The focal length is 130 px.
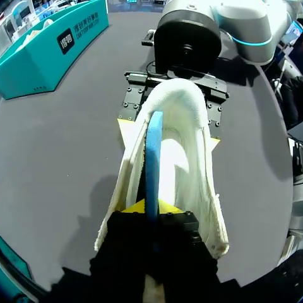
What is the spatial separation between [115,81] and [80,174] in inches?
7.05

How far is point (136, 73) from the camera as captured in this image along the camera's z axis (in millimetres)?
146

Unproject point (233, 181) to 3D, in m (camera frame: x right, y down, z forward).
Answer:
(0.133, 0.050, 0.185)

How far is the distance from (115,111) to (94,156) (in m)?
0.080

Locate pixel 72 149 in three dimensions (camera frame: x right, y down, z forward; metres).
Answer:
(-0.126, -0.002, 0.187)

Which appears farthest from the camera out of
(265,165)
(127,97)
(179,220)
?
(265,165)

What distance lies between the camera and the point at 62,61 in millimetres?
203

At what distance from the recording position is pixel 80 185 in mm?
173

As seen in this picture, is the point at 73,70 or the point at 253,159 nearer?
the point at 253,159

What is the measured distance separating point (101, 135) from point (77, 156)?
5.2 cm

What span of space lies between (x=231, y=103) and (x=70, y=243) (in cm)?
39.7

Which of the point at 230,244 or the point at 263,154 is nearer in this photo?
the point at 230,244

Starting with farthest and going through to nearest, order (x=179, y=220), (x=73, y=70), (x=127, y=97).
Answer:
(x=73, y=70) → (x=127, y=97) → (x=179, y=220)

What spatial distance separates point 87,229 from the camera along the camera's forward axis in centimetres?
15.6

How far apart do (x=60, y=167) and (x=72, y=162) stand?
0.085ft

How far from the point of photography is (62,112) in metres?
0.205

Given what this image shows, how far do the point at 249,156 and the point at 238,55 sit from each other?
15.49 inches

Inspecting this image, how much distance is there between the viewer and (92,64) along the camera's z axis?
0.245 metres

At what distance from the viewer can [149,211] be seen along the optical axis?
88mm

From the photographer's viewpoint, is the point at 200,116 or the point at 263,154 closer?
the point at 200,116

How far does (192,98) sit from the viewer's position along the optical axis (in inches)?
3.13

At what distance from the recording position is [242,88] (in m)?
0.250

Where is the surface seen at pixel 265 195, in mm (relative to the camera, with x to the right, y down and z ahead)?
(222, 87, 179)
